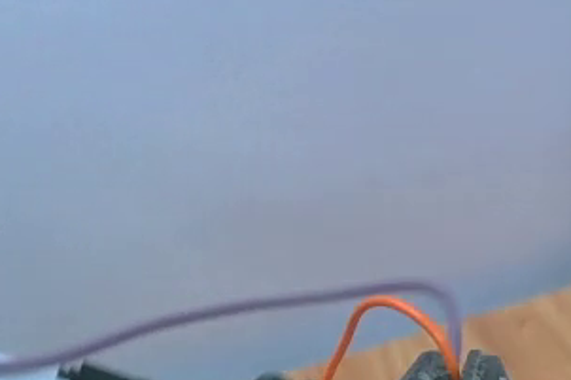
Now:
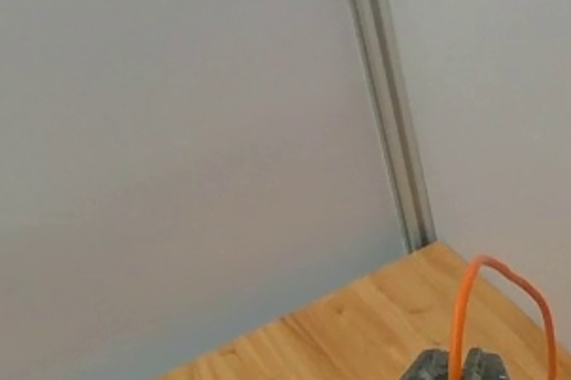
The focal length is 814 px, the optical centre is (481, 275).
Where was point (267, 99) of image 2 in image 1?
[506, 121]
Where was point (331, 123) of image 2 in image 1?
[552, 151]
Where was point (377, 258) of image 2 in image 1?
[559, 278]
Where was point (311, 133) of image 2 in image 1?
[532, 156]
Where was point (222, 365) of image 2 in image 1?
[414, 352]
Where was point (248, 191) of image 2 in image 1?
[467, 199]
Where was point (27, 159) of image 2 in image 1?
[302, 141]
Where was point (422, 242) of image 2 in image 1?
out of view
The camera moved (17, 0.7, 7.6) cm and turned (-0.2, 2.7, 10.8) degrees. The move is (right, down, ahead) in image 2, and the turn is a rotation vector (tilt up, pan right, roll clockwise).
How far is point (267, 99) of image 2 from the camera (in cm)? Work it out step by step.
Same point in image 1: (506, 121)
Lens distortion: small
With the camera's turn undone = (506, 121) rotated by (0.2, -2.7, -10.8) degrees = (438, 120)
Shift in x = 438 − 267 = 171 px
Pixels from centre = 438 − 481 = -43 px
Depth = (focal length × move right − pixels from centre × move ahead) / shift = (814 × 17 − (-43) × 7.6) / 171 = (13838 − (-326.8)) / 171 = 14164.8 / 171 = 82.8 cm
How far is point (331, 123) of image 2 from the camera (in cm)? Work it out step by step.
Same point in image 1: (552, 151)
Lens distortion: small
With the camera's turn undone = (552, 151) rotated by (0.2, -2.7, -10.8) degrees = (489, 141)
Shift in x = 489 − 331 = 158 px
Pixels from centre = 489 − 481 = 8 px
Depth = (focal length × move right − pixels from centre × move ahead) / shift = (814 × 17 − 8 × 7.6) / 158 = (13838 − 60.8) / 158 = 13777.2 / 158 = 87.2 cm
